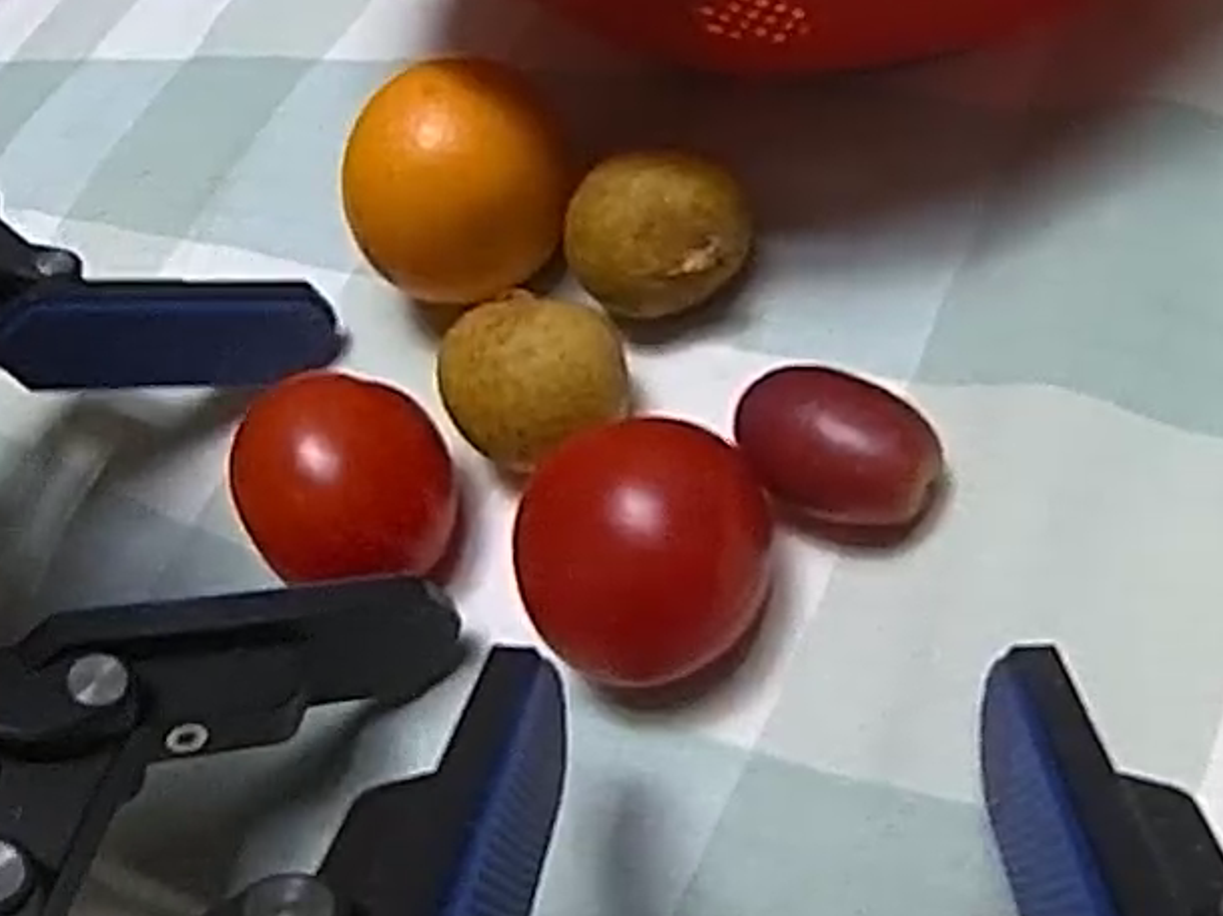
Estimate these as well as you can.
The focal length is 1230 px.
> Does a tool sliding straight from the small oval reddish-brown fruit at 833,447 to the reddish-brown oval grape tomato at 341,484 move toward the image's right edge?
no
> Filling the blank in 'the reddish-brown oval grape tomato at 341,484 is to the ___ of the small oval reddish-brown fruit at 833,447', which word makes it true, left or right?
left
